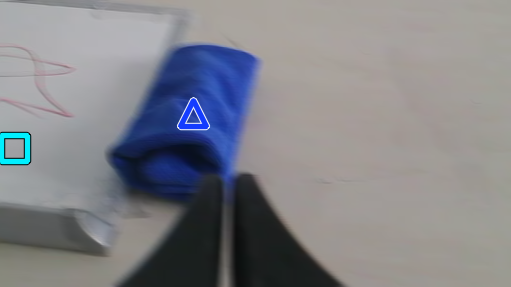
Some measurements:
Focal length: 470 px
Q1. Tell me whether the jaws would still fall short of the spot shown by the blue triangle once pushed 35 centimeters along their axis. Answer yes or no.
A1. no

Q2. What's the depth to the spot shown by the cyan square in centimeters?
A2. Estimated at 36.2 centimeters.

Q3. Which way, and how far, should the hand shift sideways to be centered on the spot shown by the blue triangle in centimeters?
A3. About 2.9 centimeters left, I think.

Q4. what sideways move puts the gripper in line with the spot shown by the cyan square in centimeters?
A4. From here, 16.6 centimeters left.

